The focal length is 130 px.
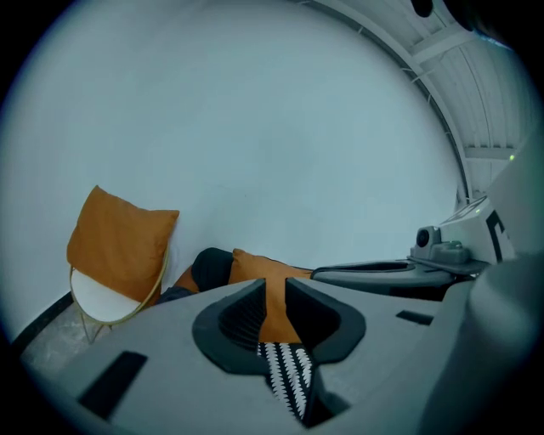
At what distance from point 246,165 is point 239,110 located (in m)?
0.27

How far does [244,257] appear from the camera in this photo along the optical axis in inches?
18.15

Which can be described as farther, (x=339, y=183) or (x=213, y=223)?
(x=339, y=183)

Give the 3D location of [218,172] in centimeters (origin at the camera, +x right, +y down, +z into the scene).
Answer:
(-24.1, -19.8, 52.4)

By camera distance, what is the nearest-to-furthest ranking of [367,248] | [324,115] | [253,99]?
1. [253,99]
2. [324,115]
3. [367,248]

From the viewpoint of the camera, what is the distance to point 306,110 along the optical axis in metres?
0.53

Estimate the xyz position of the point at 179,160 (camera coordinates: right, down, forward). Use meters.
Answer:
(-0.414, -0.254, 0.472)

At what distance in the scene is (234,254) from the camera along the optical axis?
46.4 cm

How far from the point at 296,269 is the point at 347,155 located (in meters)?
0.65

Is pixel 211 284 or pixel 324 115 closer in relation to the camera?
pixel 211 284

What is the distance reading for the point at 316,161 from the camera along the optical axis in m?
0.59

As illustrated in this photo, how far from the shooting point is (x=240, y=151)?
52.4cm

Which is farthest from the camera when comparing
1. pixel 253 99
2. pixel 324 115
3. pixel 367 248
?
pixel 367 248

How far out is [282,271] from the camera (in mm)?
475

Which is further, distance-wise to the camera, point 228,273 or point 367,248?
point 367,248

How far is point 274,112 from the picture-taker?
51.0cm

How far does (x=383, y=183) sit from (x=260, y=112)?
86.1 centimetres

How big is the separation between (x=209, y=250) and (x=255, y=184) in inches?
14.70

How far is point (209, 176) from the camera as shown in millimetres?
519

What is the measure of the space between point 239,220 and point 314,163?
457mm

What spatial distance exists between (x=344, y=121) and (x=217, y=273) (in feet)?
3.36

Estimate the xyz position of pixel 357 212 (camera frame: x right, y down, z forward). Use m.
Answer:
(0.495, -0.024, 0.672)

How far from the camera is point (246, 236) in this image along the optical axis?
0.59 m
